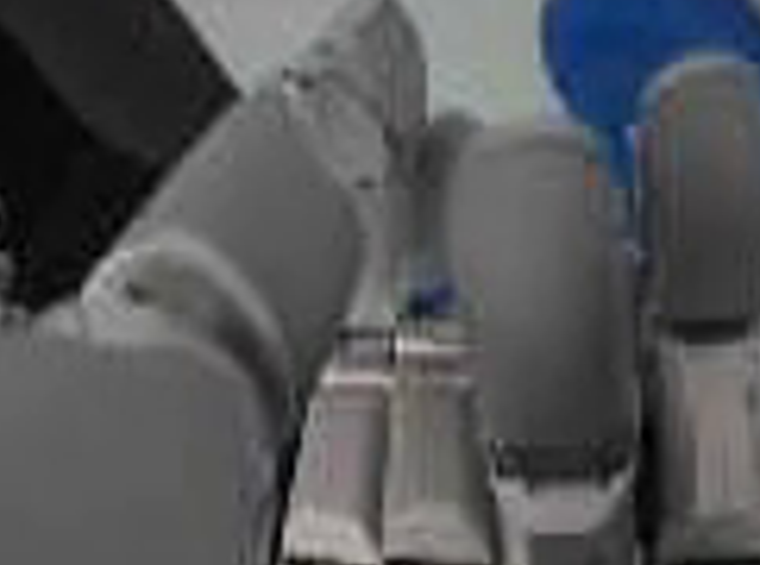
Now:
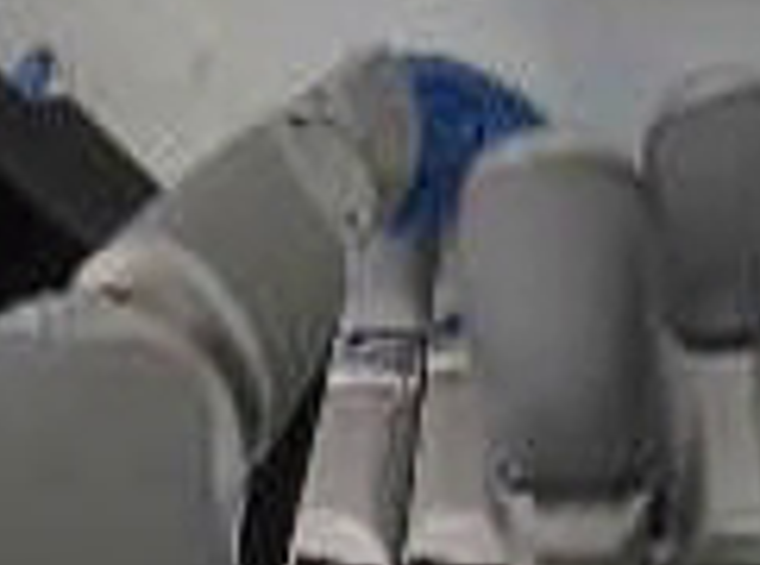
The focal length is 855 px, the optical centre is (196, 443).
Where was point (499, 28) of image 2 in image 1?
out of view
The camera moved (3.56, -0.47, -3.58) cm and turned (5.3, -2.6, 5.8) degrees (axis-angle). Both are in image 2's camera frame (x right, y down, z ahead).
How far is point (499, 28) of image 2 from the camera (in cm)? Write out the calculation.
Match in image 1: out of view, so can't triangulate
Depth by eye ≈ 15.5 cm
